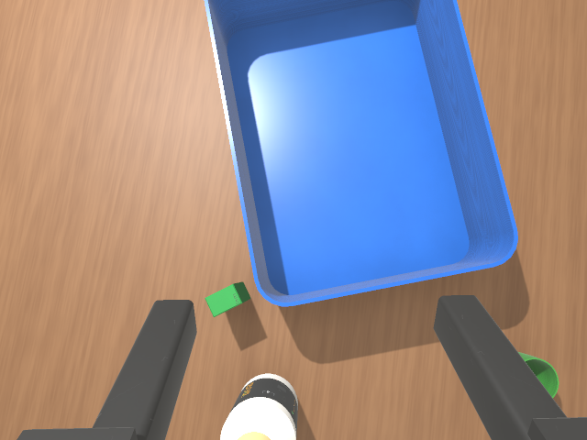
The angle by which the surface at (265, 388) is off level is 90 deg.
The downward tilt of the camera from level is 83 deg.
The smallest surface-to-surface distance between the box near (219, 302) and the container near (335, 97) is 2.0 centimetres.
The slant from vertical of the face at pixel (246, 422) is 33 deg.
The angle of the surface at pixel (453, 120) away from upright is 0 deg.
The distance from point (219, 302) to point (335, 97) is 22.4 centimetres.
